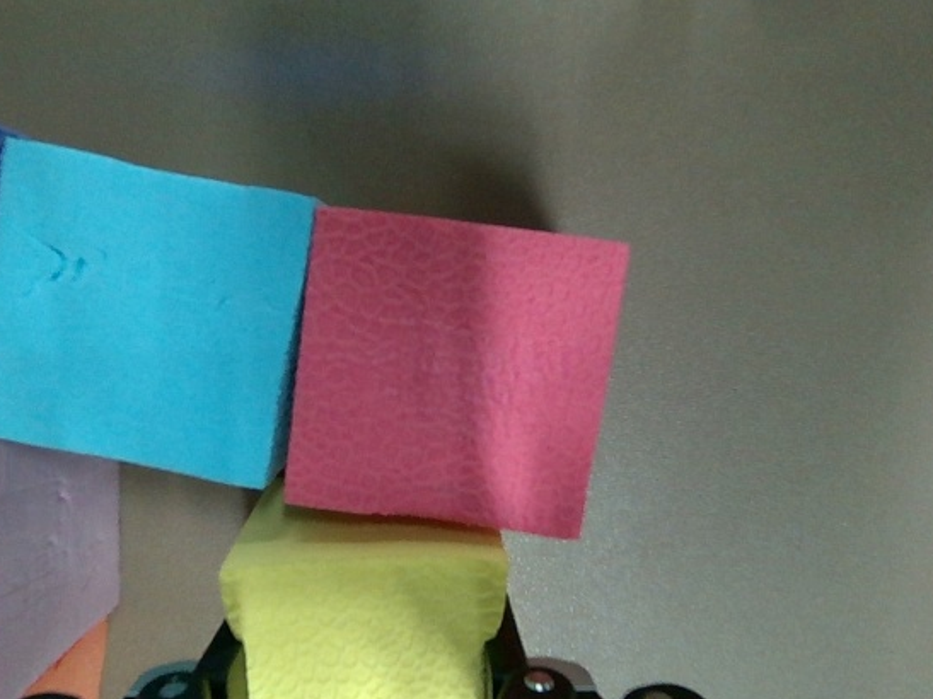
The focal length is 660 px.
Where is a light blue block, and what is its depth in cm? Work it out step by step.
Pixel: (145, 294)
Opposite edges: (113, 458), (170, 174)
Size in the image = √((170 - 113)² + (458 - 174)²) = 290 px
Real size ≈ 5.7 cm
Depth = focal length × real size / size in the image = 660 × 5.7 / 290 = 13.0 cm
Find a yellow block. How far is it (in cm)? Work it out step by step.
Pixel: (365, 619)
Opposite edges: (236, 635), (492, 635)
Size in the image = 492 - 236 = 256 px
Real size ≈ 5.1 cm
Depth = focal length × real size / size in the image = 660 × 5.1 / 256 = 13.1 cm
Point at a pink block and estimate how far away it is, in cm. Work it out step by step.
Pixel: (456, 350)
Opposite edges: (300, 354), (606, 391)
Size in the image = √((606 - 300)² + (391 - 354)²) = 308 px
Real size ≈ 6.0 cm
Depth = focal length × real size / size in the image = 660 × 6.0 / 308 = 12.9 cm
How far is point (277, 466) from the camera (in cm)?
13.5
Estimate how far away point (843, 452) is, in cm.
19.0
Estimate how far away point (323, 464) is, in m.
0.130
